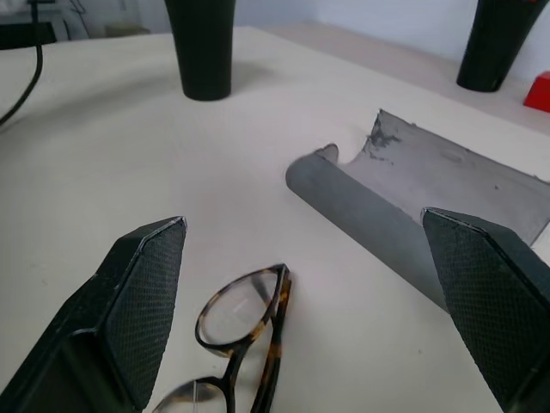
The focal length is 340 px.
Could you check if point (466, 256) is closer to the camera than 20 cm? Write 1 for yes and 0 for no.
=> 1
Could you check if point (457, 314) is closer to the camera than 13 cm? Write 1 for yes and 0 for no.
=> 1
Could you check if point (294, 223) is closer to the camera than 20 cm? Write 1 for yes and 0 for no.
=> 0
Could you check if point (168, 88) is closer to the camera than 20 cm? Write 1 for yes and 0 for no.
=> 0
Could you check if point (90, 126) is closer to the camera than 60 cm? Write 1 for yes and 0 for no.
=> 1
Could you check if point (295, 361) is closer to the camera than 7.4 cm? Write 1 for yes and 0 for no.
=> 0
